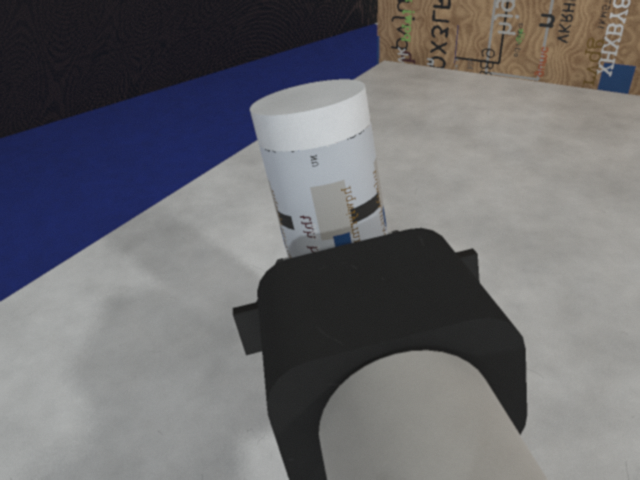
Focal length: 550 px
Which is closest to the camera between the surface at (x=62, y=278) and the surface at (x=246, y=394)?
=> the surface at (x=246, y=394)
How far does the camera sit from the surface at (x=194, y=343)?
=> 357 mm
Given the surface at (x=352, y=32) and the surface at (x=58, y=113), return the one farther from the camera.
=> the surface at (x=352, y=32)
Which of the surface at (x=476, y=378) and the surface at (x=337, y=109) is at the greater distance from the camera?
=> the surface at (x=337, y=109)
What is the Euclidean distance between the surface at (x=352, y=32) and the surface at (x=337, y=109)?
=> 4288 mm
